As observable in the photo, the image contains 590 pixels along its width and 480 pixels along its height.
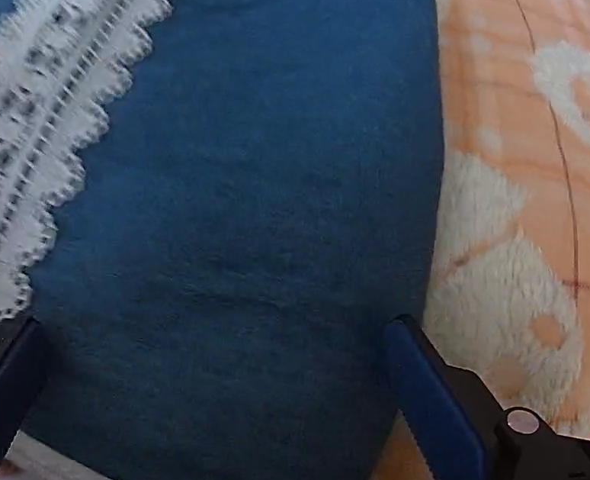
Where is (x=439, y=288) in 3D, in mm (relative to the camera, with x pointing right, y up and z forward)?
(42, -14, 130)

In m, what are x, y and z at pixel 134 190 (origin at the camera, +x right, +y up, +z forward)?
(-0.045, 0.014, 0.126)

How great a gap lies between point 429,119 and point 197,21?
9.0 centimetres

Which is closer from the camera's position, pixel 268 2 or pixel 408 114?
pixel 408 114

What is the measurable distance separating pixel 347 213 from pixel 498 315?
0.05 meters

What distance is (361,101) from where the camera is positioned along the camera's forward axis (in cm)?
14.0

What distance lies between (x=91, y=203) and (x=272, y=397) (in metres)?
0.07

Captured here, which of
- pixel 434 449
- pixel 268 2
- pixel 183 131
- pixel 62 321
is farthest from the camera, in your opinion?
pixel 268 2

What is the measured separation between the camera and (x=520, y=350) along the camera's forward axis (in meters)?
0.12

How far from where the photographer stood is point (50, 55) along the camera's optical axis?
142 mm

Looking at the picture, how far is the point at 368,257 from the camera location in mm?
120

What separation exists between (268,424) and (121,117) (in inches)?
3.95

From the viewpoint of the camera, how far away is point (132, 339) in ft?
0.36

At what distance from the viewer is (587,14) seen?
0.693ft

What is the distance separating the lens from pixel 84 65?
14.2 cm

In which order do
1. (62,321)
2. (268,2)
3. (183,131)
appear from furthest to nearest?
1. (268,2)
2. (183,131)
3. (62,321)

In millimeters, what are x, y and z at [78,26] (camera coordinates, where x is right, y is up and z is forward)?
(-78, 79, 146)

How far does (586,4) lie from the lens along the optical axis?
0.22 m

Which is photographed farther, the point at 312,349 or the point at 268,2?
the point at 268,2

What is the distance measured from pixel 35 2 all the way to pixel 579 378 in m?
0.23

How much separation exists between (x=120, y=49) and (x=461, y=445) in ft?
0.51

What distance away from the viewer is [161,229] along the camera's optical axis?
0.395 feet

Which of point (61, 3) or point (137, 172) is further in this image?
point (61, 3)
